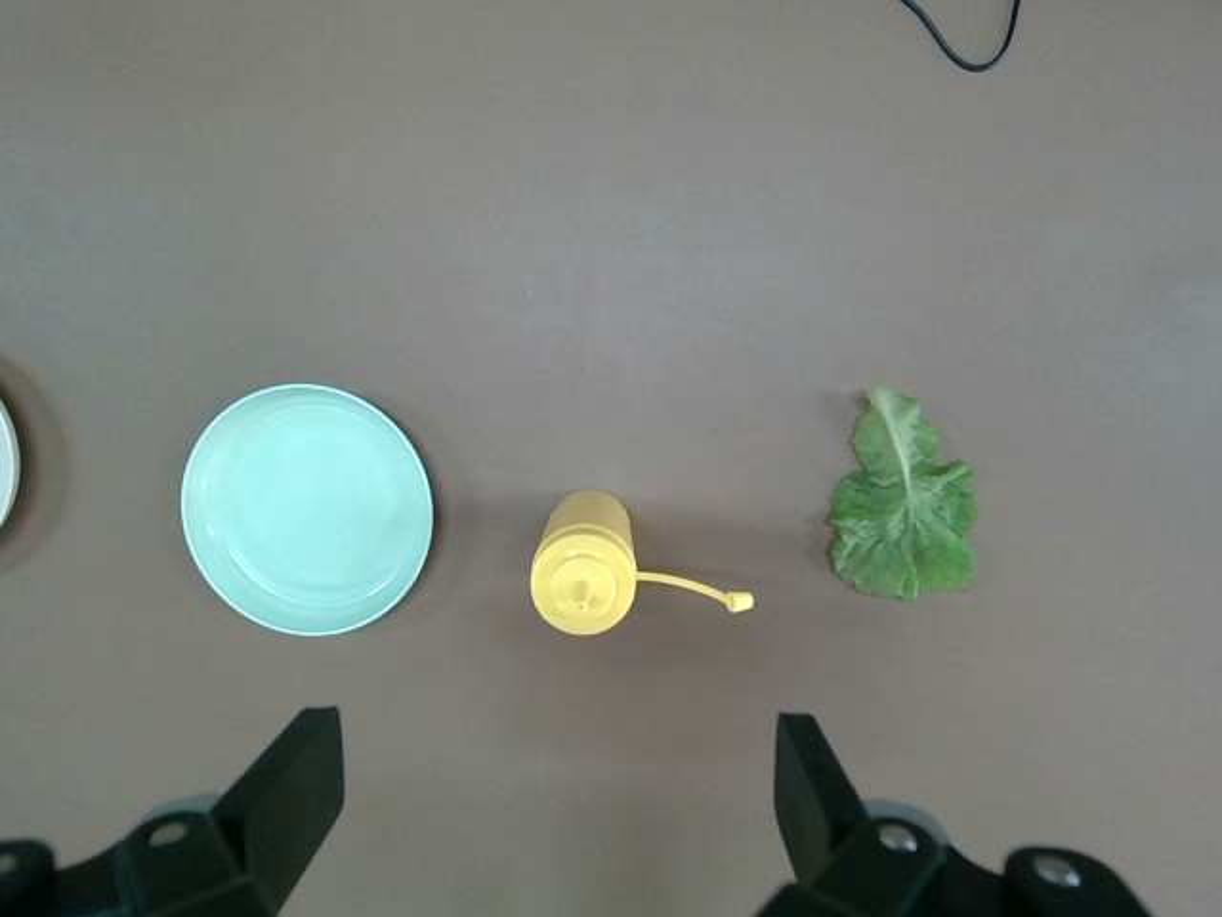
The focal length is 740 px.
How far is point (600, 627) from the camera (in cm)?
43.3
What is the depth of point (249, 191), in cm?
57.1
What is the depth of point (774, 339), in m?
0.574
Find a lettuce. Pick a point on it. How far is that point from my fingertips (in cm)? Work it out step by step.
Where the fingertips would meet: pixel (566, 730), depth ≈ 16.4 cm
Lettuce: pixel (902, 501), depth ≈ 56.9 cm
Forward = object depth - fingertip depth = 56.9 - 16.4 = 40.5 cm
Right of the fingertips ≈ 23.2 cm
Down from the fingertips ≈ -2.9 cm
Straight-line distance = sqrt(forward^2 + right^2 + down^2) = sqrt(40.5^2 + 23.2^2 + (-2.9)^2) = 46.8 cm
